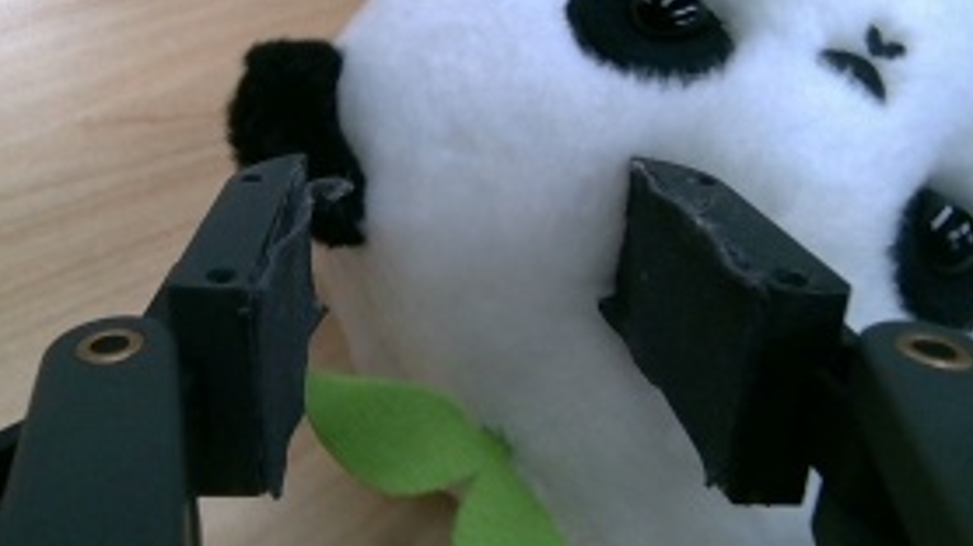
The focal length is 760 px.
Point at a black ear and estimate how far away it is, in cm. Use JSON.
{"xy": [281, 110], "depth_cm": 13.4}
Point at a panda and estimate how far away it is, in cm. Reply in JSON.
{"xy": [722, 19], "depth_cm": 12.6}
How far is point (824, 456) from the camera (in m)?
0.07
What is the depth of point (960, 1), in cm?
12.0
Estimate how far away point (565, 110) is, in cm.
12.1
